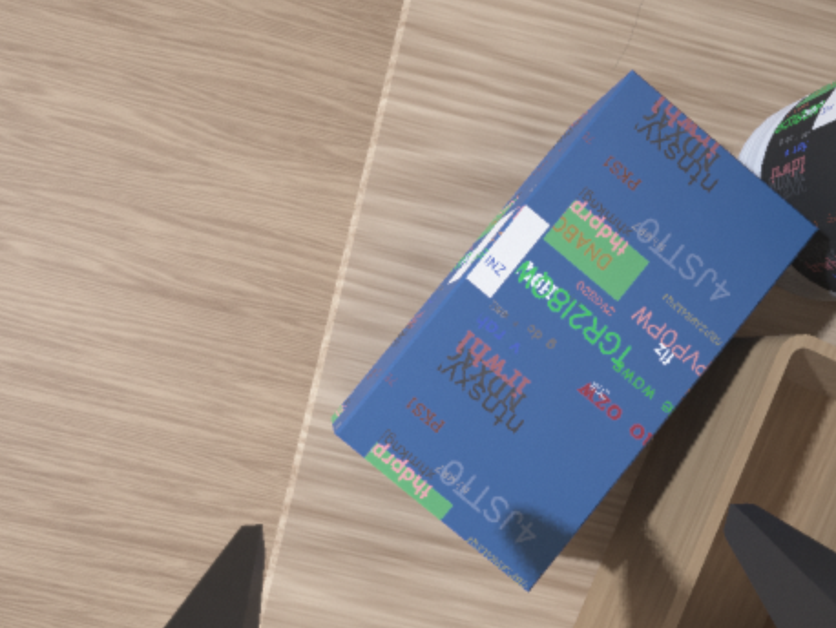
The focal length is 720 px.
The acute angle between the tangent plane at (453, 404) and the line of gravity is 90 deg.
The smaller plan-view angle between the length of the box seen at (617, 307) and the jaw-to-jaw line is 48 deg.
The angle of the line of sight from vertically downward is 8 deg.
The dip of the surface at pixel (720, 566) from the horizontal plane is 0 deg.
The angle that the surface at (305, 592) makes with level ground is 0 deg.
